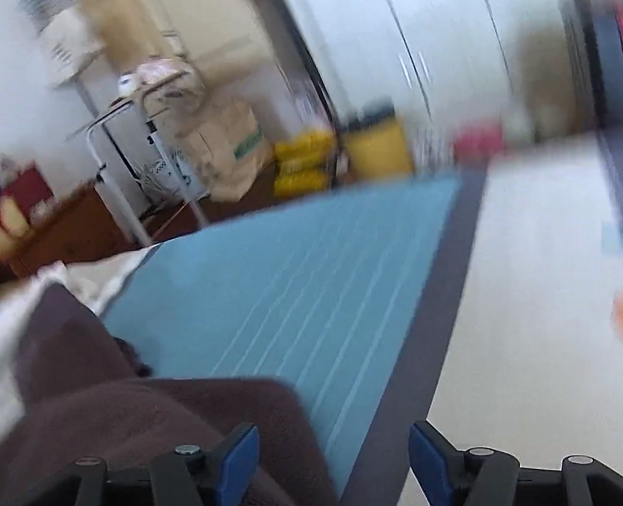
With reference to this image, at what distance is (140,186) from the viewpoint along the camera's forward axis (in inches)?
77.67

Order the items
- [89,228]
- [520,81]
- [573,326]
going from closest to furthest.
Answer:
[573,326], [89,228], [520,81]

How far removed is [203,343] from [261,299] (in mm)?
69

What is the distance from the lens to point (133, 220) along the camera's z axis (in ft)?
4.79

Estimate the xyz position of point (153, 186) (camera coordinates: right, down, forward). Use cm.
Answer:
(-68.3, -30.8, 190.1)

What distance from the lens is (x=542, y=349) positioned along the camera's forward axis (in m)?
0.22

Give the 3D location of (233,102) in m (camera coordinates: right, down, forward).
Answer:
(-0.292, -0.579, 1.649)

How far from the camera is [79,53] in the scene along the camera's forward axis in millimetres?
1555

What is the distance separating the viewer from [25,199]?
4.324 ft

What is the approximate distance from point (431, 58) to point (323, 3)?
45.8 cm

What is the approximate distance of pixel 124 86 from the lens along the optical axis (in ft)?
4.22

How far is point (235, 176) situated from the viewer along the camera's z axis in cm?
160.9

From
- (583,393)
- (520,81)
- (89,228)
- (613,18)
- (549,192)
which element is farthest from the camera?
(520,81)

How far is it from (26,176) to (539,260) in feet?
5.25

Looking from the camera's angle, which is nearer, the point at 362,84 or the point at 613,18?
the point at 613,18

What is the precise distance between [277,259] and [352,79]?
1412 millimetres

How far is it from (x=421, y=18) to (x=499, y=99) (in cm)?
44.4

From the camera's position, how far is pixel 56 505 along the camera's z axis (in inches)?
2.71

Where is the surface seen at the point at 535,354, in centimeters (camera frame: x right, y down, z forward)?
(12.2, 5.2, 22.3)

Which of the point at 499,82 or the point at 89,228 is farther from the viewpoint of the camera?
the point at 499,82

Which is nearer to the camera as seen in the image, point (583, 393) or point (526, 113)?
point (583, 393)

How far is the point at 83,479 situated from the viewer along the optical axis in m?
0.07

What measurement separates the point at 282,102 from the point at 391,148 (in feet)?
2.14
